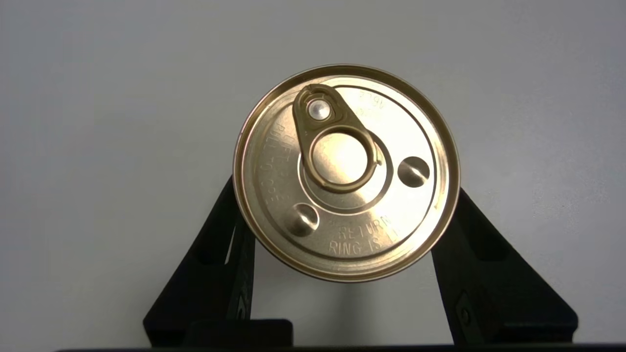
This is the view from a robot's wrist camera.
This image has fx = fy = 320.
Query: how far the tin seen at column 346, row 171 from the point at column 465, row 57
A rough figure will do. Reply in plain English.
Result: The 3D distance between the tin seen at column 346, row 171 and the point at column 465, row 57 comes to 6 inches.
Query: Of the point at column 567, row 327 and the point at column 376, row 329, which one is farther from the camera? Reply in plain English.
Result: When the point at column 376, row 329 and the point at column 567, row 327 are compared by camera distance, the farther is the point at column 376, row 329.
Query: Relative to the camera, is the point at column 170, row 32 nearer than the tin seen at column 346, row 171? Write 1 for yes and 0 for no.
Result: 0
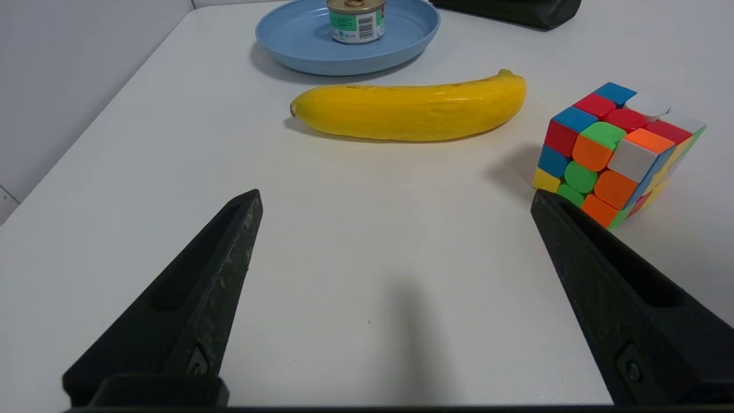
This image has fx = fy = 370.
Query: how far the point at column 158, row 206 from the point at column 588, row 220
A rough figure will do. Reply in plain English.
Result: The 3D distance between the point at column 158, row 206 and the point at column 588, row 220 comes to 10 inches.
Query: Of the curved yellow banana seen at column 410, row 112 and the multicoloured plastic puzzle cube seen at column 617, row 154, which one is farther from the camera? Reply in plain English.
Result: When the multicoloured plastic puzzle cube seen at column 617, row 154 and the curved yellow banana seen at column 410, row 112 are compared by camera distance, the farther is the curved yellow banana.
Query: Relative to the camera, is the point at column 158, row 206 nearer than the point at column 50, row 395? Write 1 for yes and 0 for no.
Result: 0
